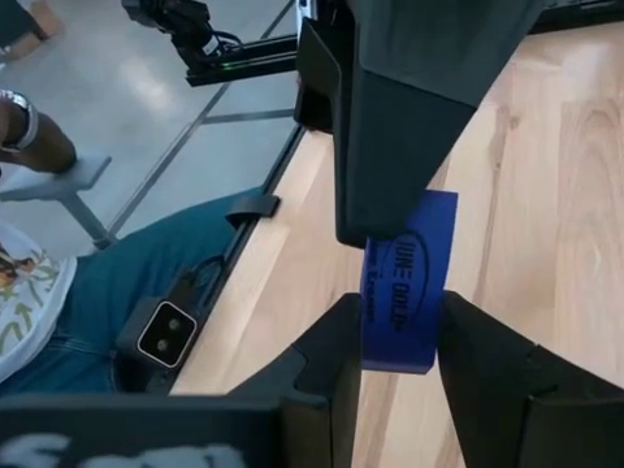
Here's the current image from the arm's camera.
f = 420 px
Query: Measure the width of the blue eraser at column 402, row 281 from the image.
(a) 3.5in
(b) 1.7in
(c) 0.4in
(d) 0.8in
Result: (d)
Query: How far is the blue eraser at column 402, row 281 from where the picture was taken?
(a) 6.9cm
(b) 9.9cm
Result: (b)
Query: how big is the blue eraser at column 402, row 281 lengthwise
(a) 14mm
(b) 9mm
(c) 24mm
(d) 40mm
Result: (d)
